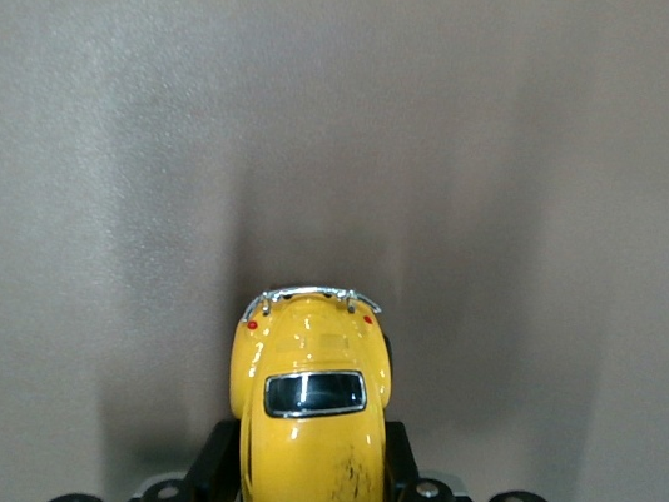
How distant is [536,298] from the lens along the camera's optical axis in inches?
6.45

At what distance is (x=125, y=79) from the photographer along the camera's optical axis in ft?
0.441

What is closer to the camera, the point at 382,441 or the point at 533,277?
the point at 382,441

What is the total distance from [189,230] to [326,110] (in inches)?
2.10

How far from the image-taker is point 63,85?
132 millimetres

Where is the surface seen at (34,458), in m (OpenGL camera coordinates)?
(-0.091, -0.063, -0.145)

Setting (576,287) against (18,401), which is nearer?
(18,401)

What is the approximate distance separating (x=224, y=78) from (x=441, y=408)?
0.126 metres

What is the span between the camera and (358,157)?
14.7cm

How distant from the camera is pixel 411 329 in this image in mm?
158

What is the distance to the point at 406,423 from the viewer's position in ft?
0.534

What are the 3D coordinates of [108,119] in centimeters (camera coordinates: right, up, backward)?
(-6.2, 3.6, -13.5)

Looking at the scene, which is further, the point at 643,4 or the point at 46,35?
the point at 643,4

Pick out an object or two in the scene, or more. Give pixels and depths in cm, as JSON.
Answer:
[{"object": "car", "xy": [308, 428], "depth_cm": 12.4}]

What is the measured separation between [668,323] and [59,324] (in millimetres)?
205

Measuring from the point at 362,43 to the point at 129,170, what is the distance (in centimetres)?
7.6

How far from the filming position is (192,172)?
0.140 m

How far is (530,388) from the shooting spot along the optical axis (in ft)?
0.553
